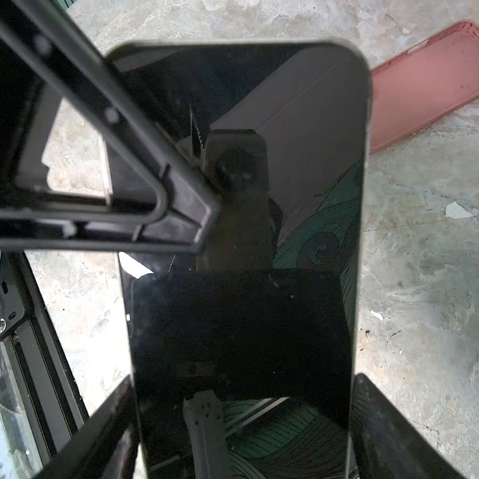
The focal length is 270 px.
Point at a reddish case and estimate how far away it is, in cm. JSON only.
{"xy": [456, 65], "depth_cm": 26.5}
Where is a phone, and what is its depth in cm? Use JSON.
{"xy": [243, 320], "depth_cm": 7.6}
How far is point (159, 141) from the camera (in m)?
0.061
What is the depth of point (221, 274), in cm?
7.4
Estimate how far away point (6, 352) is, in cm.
30.8
